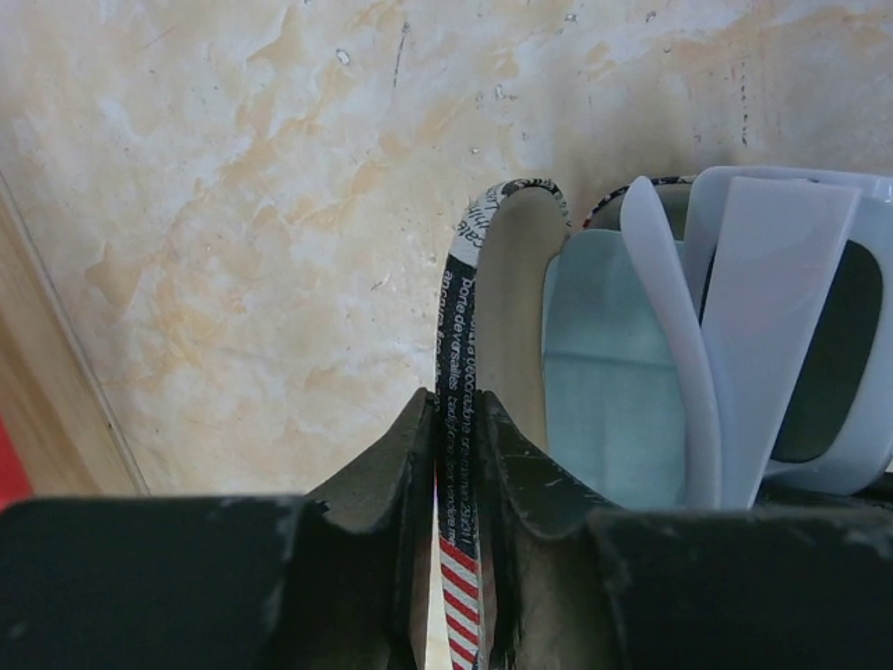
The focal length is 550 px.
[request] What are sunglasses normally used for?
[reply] Shielding the eyes from bright sunlight
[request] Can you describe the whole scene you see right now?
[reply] My dark gripper fingers are around the edge of an open case with a black, white and red printed exterior. Inside the case are a light-blue cloth and white sunglasses with dark lenses. It rests on a cream and tan marbled surface, with a wooden strip and a bit of something red at the left.
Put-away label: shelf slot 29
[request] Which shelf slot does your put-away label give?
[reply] Shelf slot 29
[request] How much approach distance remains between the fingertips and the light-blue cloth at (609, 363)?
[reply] 0.5 inches.
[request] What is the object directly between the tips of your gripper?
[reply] The printed edge of an open case
